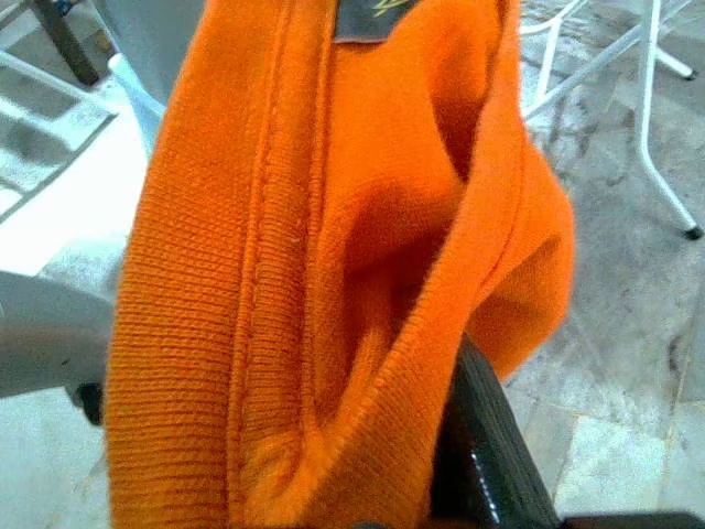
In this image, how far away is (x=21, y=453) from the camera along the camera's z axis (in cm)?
71.7

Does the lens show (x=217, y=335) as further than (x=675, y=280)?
No

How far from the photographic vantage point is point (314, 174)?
0.256 feet

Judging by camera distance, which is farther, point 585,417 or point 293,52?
point 585,417

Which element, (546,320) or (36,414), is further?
(36,414)

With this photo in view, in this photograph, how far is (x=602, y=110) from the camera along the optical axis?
1109mm

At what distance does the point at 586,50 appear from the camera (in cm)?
122.4

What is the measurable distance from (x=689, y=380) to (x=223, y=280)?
3.199 ft

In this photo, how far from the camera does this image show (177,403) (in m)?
0.062

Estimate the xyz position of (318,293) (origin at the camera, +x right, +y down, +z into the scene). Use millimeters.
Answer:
(-5, 5, 69)

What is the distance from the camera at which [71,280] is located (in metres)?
0.869

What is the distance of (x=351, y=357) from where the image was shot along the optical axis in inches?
2.70

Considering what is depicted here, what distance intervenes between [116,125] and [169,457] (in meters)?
1.206

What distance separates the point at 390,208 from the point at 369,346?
0.023 m

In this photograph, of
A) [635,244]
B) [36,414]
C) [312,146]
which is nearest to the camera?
[312,146]

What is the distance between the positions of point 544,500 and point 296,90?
0.260 feet

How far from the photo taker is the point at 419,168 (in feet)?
0.246

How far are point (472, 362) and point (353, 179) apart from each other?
34mm

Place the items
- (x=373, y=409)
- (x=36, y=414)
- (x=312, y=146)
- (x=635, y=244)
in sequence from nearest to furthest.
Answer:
(x=373, y=409) → (x=312, y=146) → (x=36, y=414) → (x=635, y=244)

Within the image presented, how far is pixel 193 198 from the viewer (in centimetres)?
7.4

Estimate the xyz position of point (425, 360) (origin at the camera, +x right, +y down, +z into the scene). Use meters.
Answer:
(0.010, 0.013, 0.059)

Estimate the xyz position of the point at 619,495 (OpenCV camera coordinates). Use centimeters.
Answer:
(42.4, 37.3, 71.1)

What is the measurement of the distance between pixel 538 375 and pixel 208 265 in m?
0.835
